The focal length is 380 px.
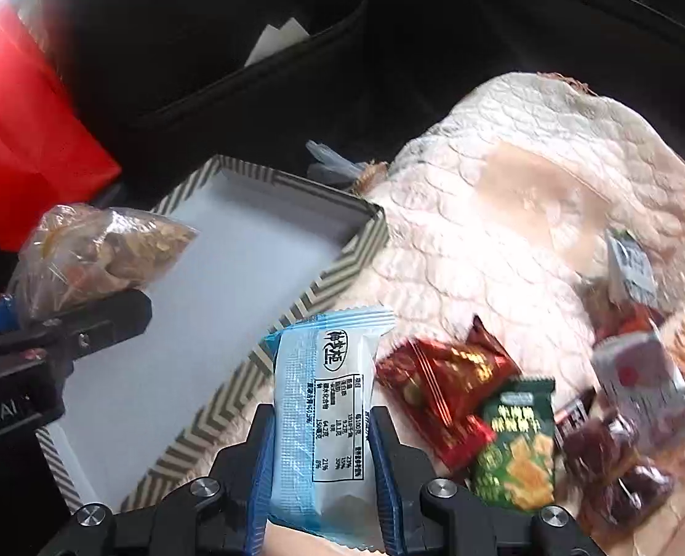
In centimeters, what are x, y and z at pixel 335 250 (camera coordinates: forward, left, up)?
(30.7, 0.5, 2.3)

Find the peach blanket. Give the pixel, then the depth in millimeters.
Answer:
[509,232], 313 millimeters

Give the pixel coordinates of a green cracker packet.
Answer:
(519, 449)

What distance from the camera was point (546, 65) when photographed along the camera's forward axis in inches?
19.05

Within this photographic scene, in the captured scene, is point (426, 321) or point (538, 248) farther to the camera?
point (538, 248)

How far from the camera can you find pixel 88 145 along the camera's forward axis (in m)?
0.32

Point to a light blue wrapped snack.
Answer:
[325, 411]

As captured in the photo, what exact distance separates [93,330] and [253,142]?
1.334 ft

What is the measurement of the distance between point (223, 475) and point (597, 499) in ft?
0.65

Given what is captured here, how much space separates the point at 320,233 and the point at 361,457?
24.5 centimetres

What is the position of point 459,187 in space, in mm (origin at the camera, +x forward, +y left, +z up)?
(331, -107, 85)

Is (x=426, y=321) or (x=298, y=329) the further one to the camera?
(x=426, y=321)

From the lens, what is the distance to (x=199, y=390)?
0.26 m

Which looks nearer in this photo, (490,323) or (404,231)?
(490,323)

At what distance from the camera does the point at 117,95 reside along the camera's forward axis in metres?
0.30

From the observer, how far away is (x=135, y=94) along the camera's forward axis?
309 millimetres

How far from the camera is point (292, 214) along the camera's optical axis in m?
0.35

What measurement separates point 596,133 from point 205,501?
0.52m

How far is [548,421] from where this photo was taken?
18.6 cm

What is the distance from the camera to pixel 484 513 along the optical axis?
6.2 centimetres
